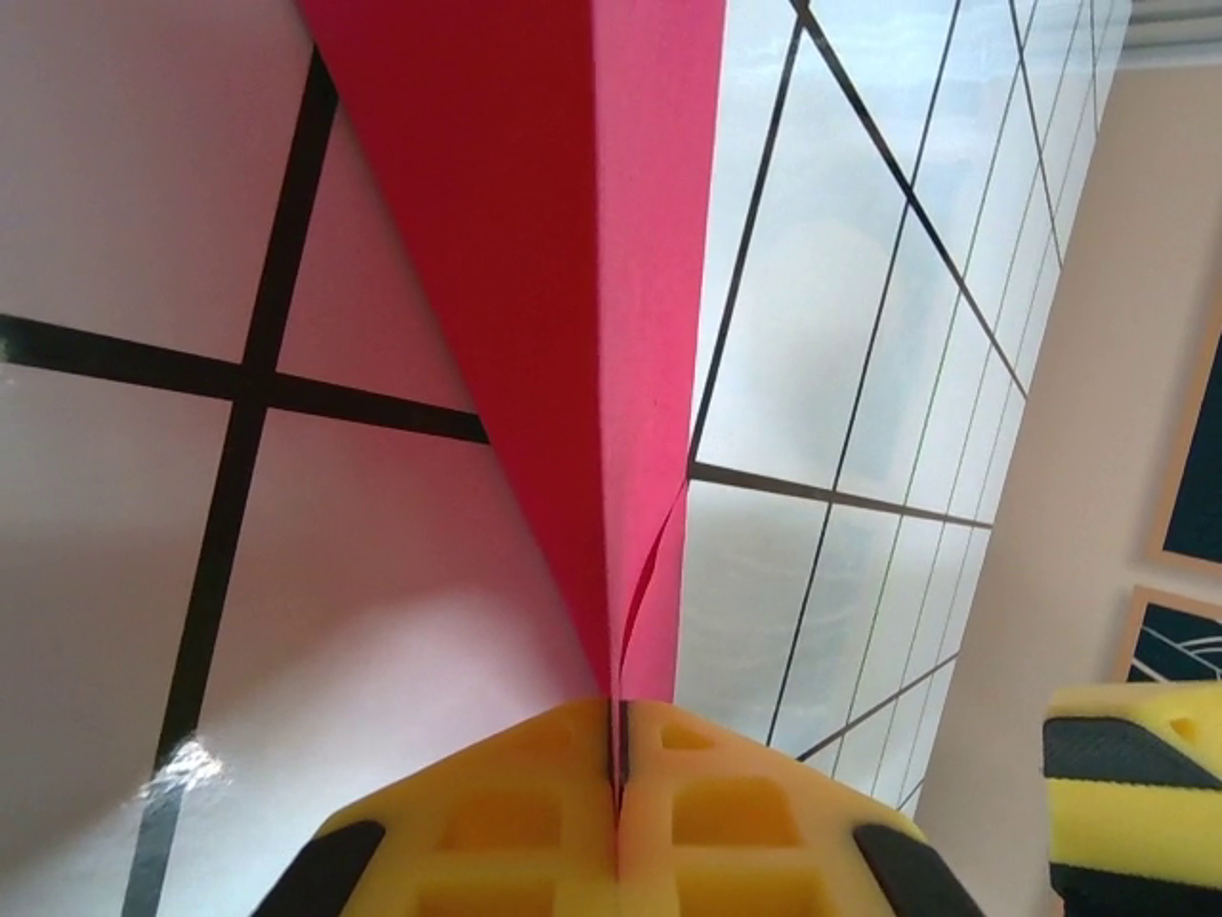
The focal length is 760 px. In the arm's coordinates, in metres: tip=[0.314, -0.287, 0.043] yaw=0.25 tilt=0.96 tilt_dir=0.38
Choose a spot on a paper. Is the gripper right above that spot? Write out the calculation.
Paper: at (554, 285)
Where the gripper would land: (433, 648)
Gap right in the image: about 0.012 m
Gap up in the image: about 0.053 m
Image right, in the arm's axes = (cos(yaw), sin(yaw)) = (cos(0.25), sin(0.25)) = (0.969, 0.247)
Image up, in the arm's axes = (-sin(yaw), cos(yaw)) = (-0.247, 0.969)
Move = gap right * image right + gap up * image up = 0.012 * (0.969, 0.247) + 0.053 * (-0.247, 0.969) = (-0.001, 0.054) m
New position = tip + move = (0.314, -0.287) + (-0.001, 0.054) = (0.313, -0.233) m
Length of the move = sqrt((-0.001)^2 + 0.054^2) = 0.054 m
Lined up (within 0.02 m)? 0.054 >= 0.02, so no
